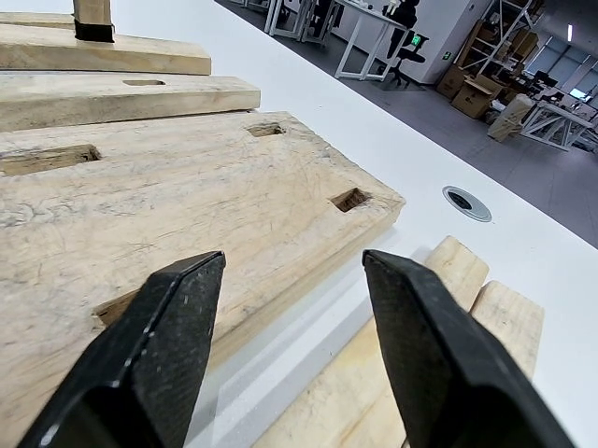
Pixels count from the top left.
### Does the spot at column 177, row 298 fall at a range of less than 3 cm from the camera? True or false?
false

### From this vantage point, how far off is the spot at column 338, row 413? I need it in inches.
4.2 in

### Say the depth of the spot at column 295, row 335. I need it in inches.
5.8 in

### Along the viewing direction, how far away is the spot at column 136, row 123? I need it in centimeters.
17.7 cm

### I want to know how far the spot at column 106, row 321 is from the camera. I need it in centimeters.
10.1 cm

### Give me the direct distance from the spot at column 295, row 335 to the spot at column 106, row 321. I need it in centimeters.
8.4 cm

